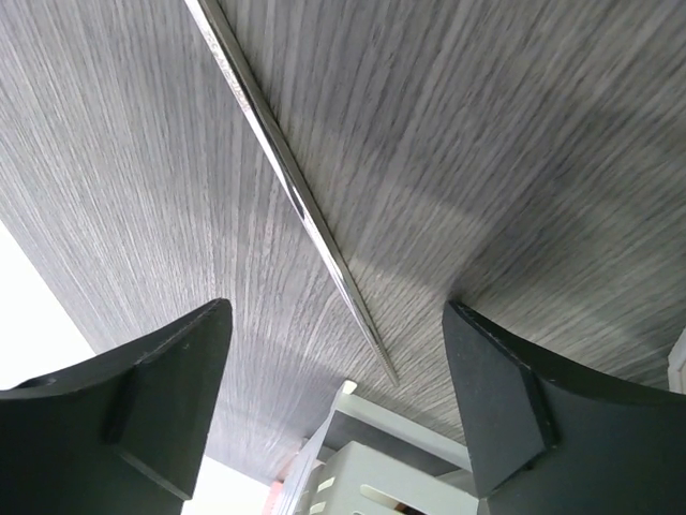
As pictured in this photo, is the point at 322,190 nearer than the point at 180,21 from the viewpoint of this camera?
No

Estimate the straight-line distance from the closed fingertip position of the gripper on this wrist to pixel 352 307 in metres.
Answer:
0.02

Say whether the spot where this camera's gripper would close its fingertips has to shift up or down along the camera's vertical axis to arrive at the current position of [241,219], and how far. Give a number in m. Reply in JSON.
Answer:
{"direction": "up", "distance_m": 0.032}

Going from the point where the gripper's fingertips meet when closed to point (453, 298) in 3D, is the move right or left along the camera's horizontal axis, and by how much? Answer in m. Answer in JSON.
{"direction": "right", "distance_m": 0.041}

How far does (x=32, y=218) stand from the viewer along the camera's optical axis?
0.23 m

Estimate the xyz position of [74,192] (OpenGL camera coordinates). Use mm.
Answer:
(-124, 29, -190)

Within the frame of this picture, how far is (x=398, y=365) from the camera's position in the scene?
0.20m

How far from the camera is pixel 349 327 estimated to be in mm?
188

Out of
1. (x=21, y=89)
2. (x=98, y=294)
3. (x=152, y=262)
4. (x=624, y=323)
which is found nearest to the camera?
(x=624, y=323)

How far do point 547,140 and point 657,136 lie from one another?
20mm

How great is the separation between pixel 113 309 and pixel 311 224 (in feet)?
0.75

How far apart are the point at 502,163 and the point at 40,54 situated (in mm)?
143

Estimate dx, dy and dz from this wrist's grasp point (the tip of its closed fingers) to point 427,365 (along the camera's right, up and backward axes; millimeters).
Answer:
(40, -31, -39)

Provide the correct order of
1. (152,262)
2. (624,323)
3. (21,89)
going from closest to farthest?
(624,323) → (21,89) → (152,262)

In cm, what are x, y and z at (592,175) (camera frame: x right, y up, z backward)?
(5.6, 1.8, -9.3)

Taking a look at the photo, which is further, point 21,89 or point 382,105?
point 21,89

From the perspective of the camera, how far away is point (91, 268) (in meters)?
0.26

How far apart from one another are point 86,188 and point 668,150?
205 mm

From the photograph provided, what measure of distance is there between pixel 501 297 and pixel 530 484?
0.212ft

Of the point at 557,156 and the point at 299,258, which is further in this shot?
the point at 299,258

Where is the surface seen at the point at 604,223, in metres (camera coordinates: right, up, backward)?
(0.063, 0.008, -0.101)

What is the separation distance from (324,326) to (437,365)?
54 mm

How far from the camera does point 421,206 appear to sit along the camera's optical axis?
0.12 m

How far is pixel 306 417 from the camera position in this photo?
0.32m

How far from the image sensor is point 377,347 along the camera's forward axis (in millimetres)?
184

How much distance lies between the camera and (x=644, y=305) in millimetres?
116

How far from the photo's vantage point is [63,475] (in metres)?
0.06
